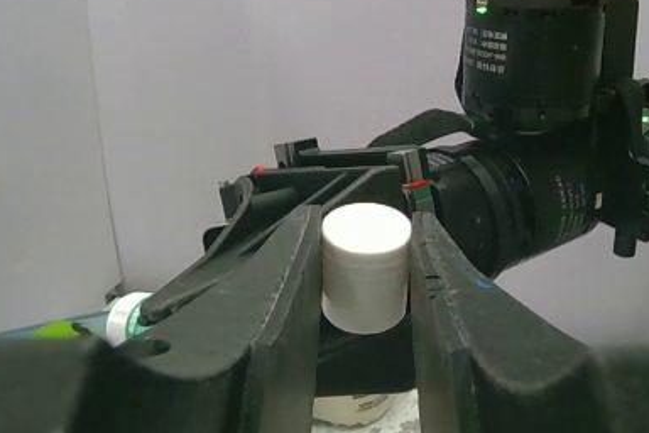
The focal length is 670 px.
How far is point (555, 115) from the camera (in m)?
0.26
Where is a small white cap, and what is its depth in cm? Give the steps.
Position in the image: (364, 234)
Opposite edges: (365, 203), (365, 334)
Size in the image = 334 − 203 = 131 px
True size ≈ 2.7 cm
Depth = focal length × true size / size in the image = 670 × 2.7 / 131 = 13.8 cm
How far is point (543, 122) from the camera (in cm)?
26.5
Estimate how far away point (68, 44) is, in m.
0.85
